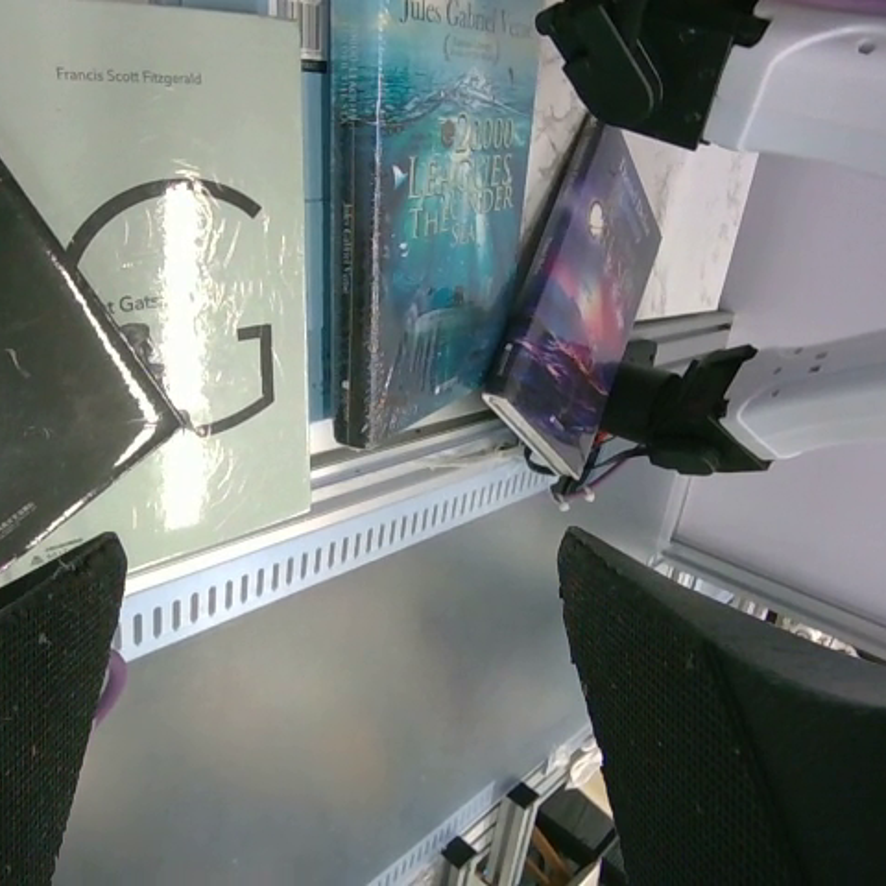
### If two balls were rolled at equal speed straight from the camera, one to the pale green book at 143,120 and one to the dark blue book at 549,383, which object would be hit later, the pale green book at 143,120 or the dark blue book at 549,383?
the dark blue book

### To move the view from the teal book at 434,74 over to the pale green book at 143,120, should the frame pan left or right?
left

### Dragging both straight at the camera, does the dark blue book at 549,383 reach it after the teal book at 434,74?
yes

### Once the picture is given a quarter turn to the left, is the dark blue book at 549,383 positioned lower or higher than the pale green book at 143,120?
higher

